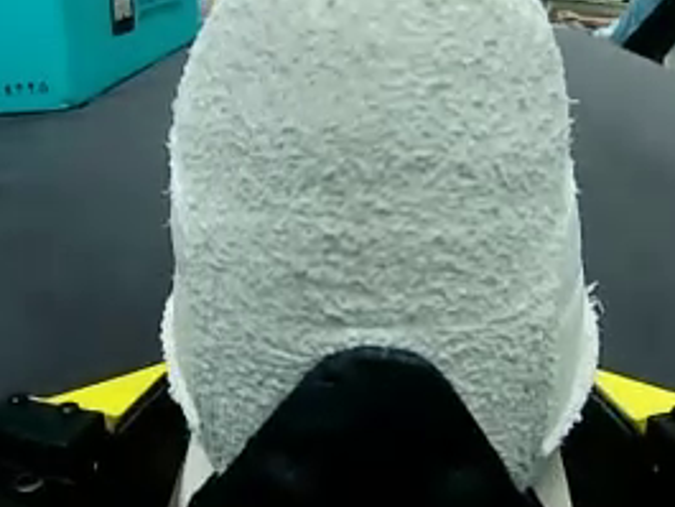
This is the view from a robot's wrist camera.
Depth-wise, which is further back, the surface at (62, 215) or the surface at (485, 345)? -> surface at (62, 215)
Give me the range from the camera to the surface at (538, 100). Measure in inches. Leave out the unit. -> 2.3
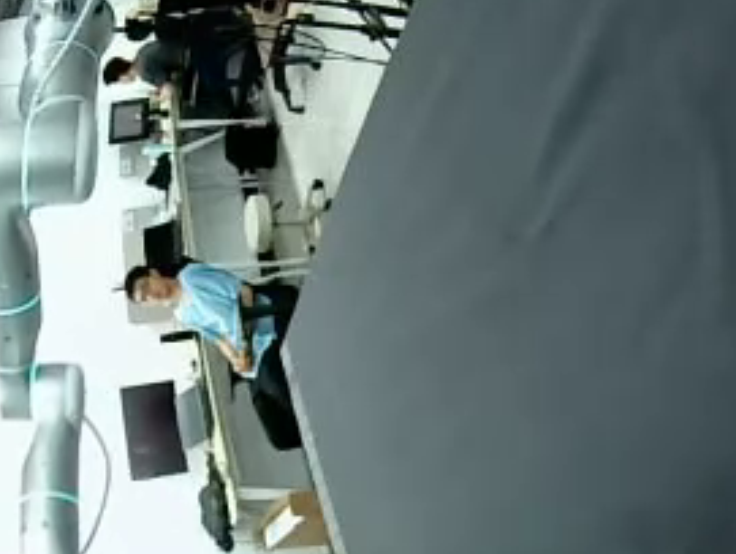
Depth-wise, which is further back, the surface at (205, 93) or the surface at (145, 188)? -> surface at (145, 188)
Give me the range from the camera to the surface at (134, 348). Measure in inches. Leave out the unit. -> 140.0
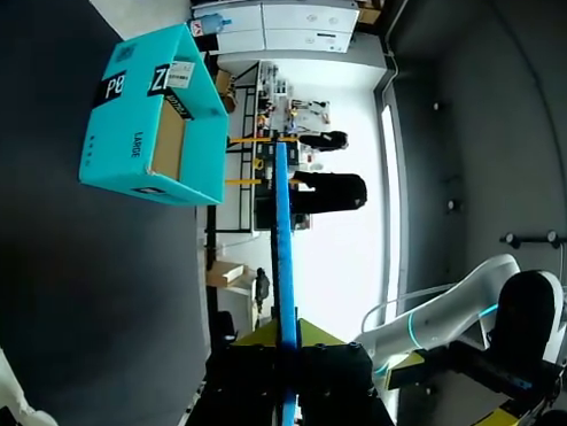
Depth-wise, which is further back, the surface at (124, 280) or the surface at (140, 175)? -> surface at (124, 280)
Give me the range from the camera to the surface at (403, 419). Measure in inches. Leave out the unit. -> 96.4
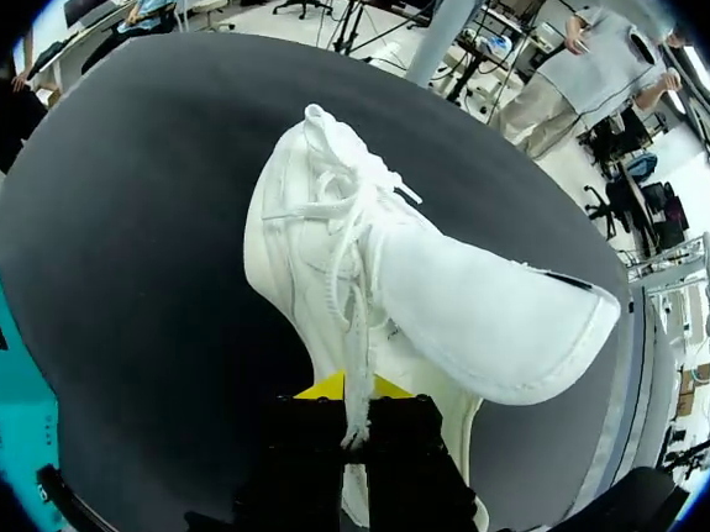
Depth-wise, which is further back, the surface at (229, 170) or the surface at (377, 90)? -> surface at (377, 90)
Give me the range from the camera to the surface at (133, 256). Measure in inches. Leave out the unit. -> 7.8
